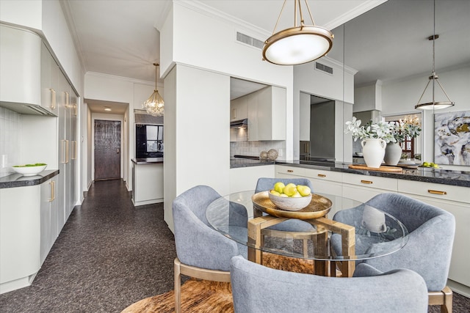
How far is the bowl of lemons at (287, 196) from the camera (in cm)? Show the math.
Endpoints: (268, 193), (311, 200)
True size ≈ 26.0 cm
Apparent size = sqrt((311 - 268)^2 + (200 - 193)^2) = 44 px
Focal length ≈ 220 px
Depth = focal length * true size / apparent size = 220 * 26.0 / 44 = 130.0 cm
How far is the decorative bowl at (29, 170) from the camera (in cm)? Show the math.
Endpoints: (12, 168), (47, 165)
True size ≈ 32.8 cm
Apparent size = sqrt((47 - 12)^2 + (168 - 165)^2) = 35 px
Depth = focal length * true size / apparent size = 220 * 32.8 / 35 = 206.2 cm
